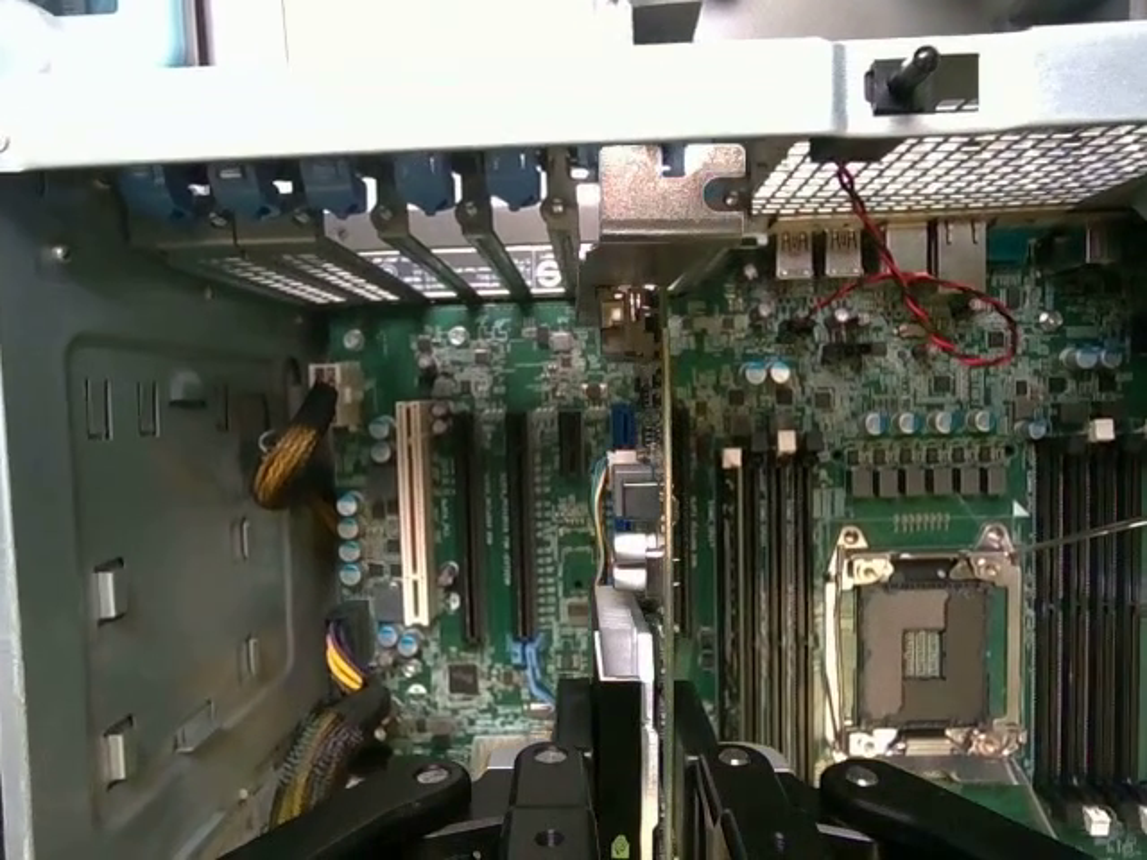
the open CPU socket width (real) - 3.0 inches
